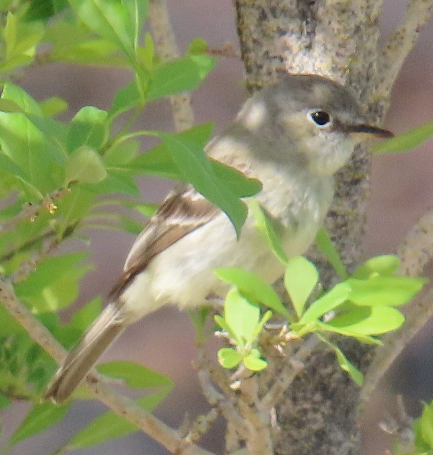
The thin twig seen at x=289, y=373 has a depth from the camera of 314 mm.
Seen from the camera, the green leaf seen at x=111, y=425 lies at a depth of 354 mm.
The camera sees the gray flycatcher at a depth of 374 mm.
With pixel x=176, y=76 set to zero depth, pixel x=332, y=81 sits at 68 mm.
Pixel x=49, y=298 sits 364 mm from the camera.
